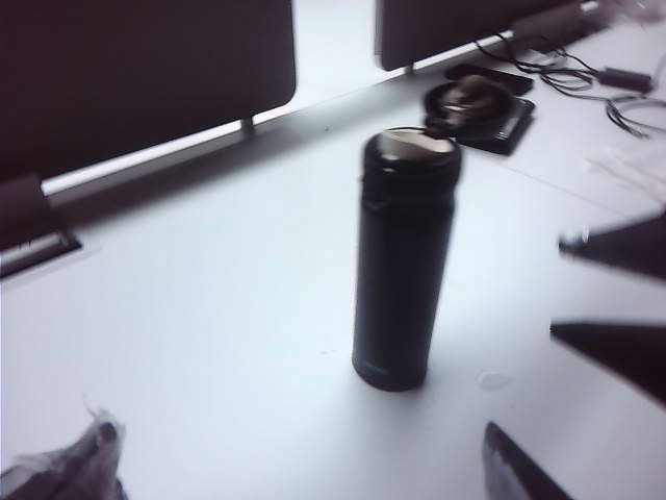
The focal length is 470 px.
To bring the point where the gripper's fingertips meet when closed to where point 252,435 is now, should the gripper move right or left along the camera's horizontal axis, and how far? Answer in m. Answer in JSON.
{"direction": "left", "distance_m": 0.057}

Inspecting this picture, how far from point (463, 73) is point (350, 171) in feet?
1.553

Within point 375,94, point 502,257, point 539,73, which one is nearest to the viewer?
point 502,257

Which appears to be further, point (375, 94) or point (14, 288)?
point (375, 94)

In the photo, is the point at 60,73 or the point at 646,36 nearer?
the point at 60,73

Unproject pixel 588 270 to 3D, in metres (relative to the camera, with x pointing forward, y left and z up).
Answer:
(0.508, -0.264, -0.020)

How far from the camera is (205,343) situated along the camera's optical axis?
1.386ft

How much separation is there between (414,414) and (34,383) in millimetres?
308

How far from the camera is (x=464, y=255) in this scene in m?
0.525

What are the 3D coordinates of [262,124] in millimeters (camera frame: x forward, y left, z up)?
(792, 132, 212)

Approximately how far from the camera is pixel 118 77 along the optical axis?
1.908 feet

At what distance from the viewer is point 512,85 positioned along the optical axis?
0.928 metres

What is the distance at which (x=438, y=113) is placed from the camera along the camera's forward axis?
78.8 cm

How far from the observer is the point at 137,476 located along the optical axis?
32.9 centimetres

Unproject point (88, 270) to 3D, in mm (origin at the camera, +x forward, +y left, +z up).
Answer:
(497, 265, -20)

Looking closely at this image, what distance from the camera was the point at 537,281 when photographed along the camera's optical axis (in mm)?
492

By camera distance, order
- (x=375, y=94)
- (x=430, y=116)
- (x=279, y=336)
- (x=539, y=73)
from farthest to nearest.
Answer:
(x=539, y=73) > (x=375, y=94) > (x=430, y=116) > (x=279, y=336)

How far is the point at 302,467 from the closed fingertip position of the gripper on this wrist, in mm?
268

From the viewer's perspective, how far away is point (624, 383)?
0.396 meters

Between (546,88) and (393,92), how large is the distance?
0.305 m

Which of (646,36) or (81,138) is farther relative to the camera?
(646,36)

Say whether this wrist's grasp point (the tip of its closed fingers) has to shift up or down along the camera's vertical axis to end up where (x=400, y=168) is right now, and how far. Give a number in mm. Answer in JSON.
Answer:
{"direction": "up", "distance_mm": 85}

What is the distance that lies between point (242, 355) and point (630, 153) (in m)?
0.653

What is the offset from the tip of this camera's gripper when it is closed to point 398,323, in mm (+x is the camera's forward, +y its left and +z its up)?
(245, -50, -14)

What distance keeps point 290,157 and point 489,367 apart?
0.428 metres

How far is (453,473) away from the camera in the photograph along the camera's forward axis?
13.17 inches

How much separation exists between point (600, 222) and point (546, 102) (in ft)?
1.277
